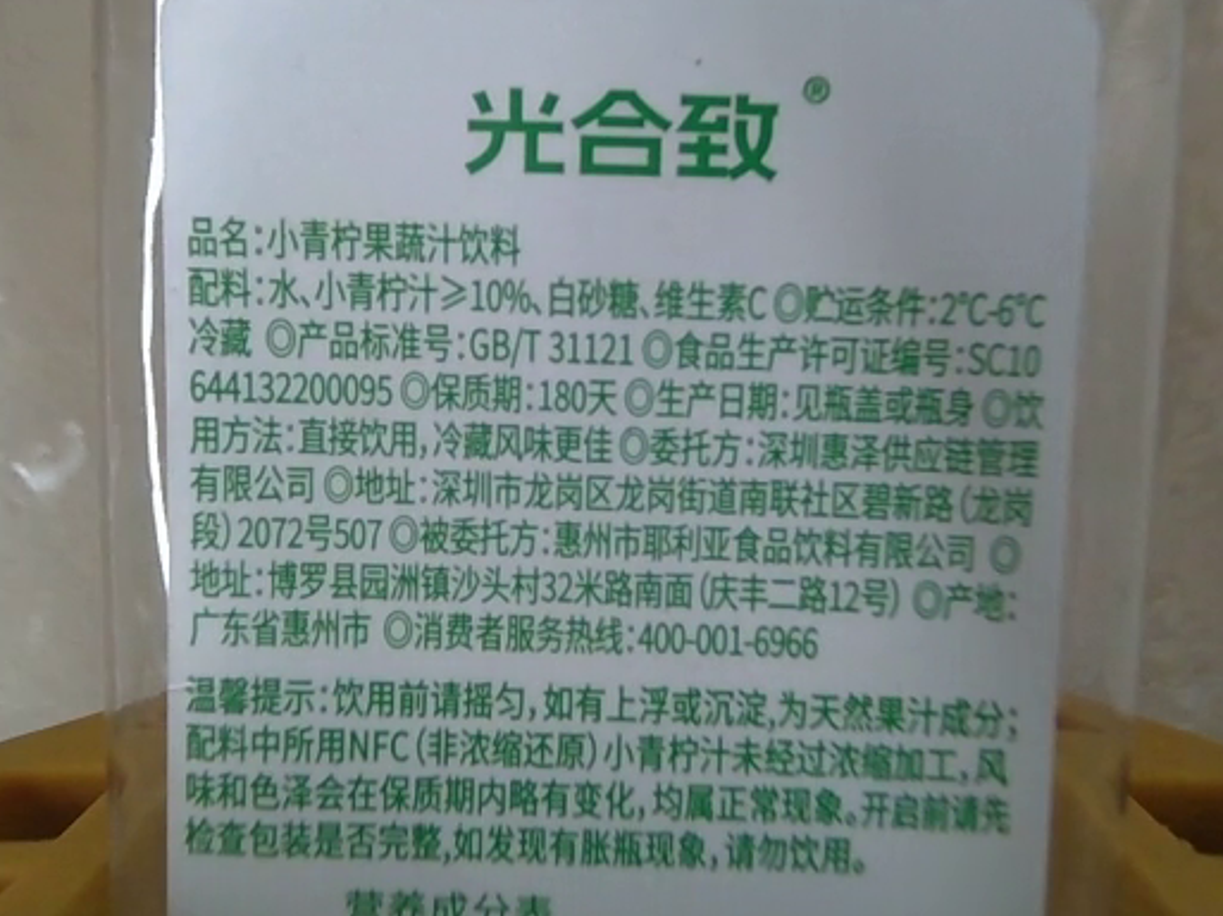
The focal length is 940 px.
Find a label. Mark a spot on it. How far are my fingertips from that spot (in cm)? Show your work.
Where the fingertips would meet: pixel (616, 719), depth ~ 9.4 cm
Label: pixel (623, 320), depth ~ 5.8 cm
Ahead = object depth - fingertip depth = 5.8 - 9.4 = -3.6 cm
Right of the fingertips ~ 0.0 cm
Down from the fingertips ~ -3.8 cm
Straight-line distance = sqrt(ahead**2 + right**2 + down**2) = sqrt((-3.6)**2 + 0.0**2 + (-3.8)**2) = 5.2 cm
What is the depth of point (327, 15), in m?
0.057
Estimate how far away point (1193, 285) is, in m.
0.214
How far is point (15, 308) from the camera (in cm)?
18.5
